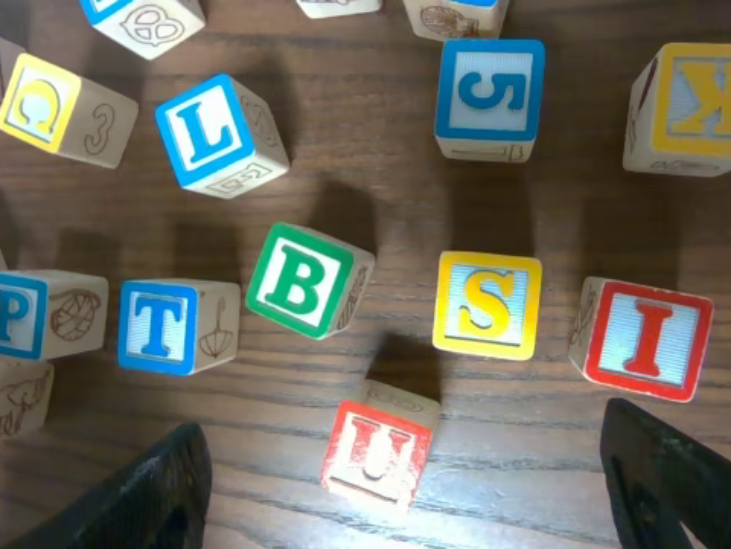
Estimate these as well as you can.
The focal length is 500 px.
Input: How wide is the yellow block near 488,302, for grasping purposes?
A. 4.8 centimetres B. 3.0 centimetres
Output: B
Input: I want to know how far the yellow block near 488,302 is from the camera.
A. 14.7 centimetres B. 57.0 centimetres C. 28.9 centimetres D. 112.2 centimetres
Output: A
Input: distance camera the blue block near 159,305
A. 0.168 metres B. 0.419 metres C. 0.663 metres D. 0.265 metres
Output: A
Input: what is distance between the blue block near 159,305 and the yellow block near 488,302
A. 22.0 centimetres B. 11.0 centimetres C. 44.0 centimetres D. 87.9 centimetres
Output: B
